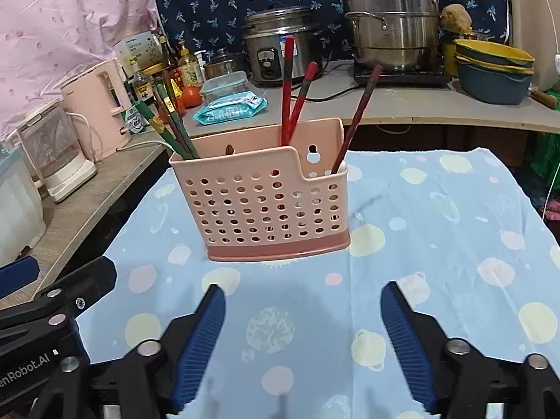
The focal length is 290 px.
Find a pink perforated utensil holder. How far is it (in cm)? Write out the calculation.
Pixel: (265, 202)
Endpoints: (188, 202), (346, 183)
Span in pixels = sqrt((346 - 188)^2 + (202 - 183)^2) = 159 px
True span: about 17.9 cm
Depth = focal length * true span / span in pixels = 290 * 17.9 / 159 = 32.6 cm
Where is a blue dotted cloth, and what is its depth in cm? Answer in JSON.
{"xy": [305, 415], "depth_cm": 21.3}
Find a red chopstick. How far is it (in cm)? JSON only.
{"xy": [376, 71], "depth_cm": 28.7}
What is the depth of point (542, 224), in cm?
33.0
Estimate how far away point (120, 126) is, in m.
0.667
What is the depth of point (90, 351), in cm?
27.0
